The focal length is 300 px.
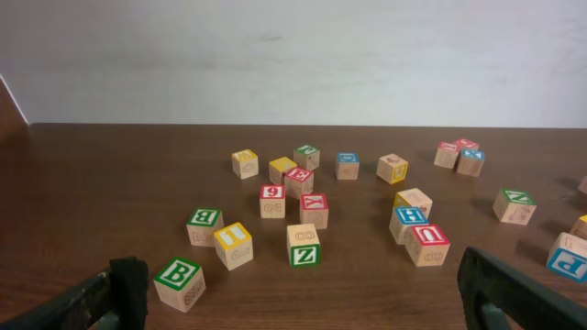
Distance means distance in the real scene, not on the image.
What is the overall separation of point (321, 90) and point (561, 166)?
430mm

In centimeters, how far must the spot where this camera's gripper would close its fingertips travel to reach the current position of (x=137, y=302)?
4.6

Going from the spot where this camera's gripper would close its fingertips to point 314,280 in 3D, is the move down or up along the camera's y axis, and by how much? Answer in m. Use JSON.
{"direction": "down", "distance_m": 0.079}

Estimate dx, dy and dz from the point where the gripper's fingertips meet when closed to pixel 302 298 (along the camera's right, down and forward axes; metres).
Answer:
(0.009, 0.089, 0.181)

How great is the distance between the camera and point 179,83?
58.4cm

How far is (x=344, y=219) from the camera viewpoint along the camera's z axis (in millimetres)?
373

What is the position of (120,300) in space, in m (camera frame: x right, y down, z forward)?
(-0.046, 0.036, 0.079)

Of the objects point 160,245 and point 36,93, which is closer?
point 160,245

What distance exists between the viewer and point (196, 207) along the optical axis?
39.0 centimetres

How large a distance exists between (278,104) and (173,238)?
35.1cm

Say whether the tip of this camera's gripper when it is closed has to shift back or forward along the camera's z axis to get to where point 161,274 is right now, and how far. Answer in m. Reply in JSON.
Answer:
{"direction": "forward", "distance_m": 0.165}

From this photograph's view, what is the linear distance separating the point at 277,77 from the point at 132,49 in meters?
0.28

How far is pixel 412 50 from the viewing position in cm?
54.9

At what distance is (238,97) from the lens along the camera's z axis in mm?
597

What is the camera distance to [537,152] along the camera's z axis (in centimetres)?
53.1

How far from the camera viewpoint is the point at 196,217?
12.85 inches

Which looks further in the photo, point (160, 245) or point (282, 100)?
point (282, 100)

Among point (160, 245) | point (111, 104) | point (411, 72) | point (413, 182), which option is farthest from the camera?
point (111, 104)

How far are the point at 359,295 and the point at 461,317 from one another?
9.0 cm

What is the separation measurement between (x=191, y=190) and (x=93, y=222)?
12.3 centimetres

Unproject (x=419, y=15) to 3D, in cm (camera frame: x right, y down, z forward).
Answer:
(22.1, -26.5, 51.8)

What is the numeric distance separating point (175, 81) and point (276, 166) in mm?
308

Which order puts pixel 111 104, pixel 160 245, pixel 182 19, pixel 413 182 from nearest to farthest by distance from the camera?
1. pixel 160 245
2. pixel 413 182
3. pixel 182 19
4. pixel 111 104

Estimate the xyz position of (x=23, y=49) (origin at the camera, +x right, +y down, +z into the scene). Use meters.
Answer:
(-0.509, -0.218, 0.556)

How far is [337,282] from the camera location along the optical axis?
0.29 m

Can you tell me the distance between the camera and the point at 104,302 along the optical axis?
73 millimetres

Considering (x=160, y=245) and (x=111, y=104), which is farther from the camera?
(x=111, y=104)
